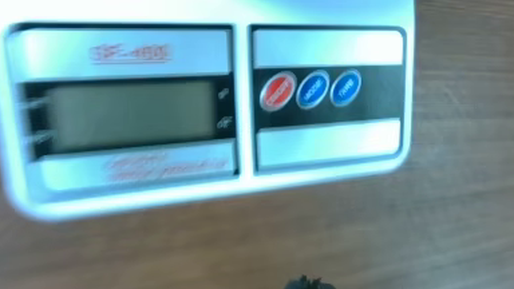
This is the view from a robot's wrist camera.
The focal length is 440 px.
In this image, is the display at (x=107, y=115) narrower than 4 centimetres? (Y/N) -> Y
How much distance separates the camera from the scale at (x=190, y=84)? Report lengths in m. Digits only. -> 0.150
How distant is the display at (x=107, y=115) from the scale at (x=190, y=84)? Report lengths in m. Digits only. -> 0.029
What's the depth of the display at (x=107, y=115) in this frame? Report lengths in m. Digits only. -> 0.141
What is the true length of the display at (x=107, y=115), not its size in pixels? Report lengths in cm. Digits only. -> 5.1
